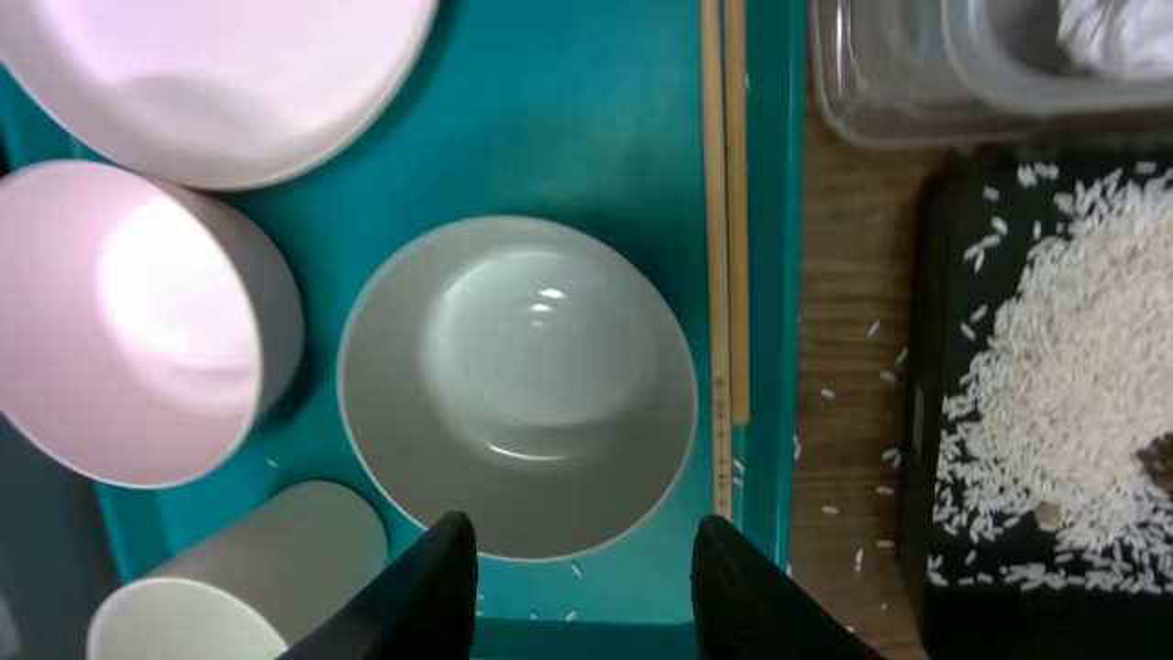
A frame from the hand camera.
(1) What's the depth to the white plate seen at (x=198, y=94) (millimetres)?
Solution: 227
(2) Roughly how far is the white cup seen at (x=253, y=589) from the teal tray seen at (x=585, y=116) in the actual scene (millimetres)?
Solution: 195
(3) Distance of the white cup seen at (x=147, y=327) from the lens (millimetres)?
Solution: 251
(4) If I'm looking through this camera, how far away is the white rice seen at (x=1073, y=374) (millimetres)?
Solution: 214
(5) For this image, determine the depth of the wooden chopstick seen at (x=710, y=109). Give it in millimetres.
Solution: 207
